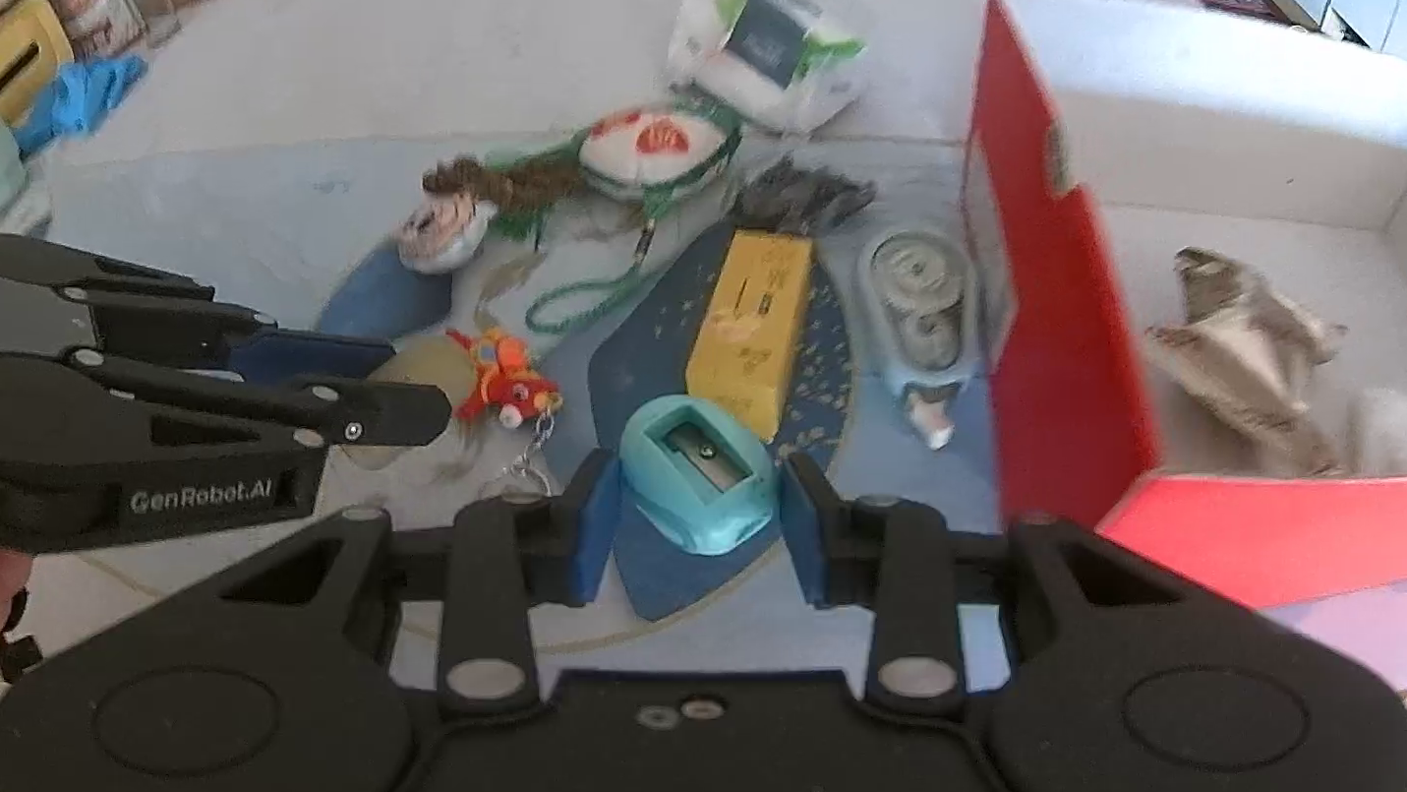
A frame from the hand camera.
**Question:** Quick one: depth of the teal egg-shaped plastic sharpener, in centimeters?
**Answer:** 14.2 cm

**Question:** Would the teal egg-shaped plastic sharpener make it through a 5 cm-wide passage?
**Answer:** Yes

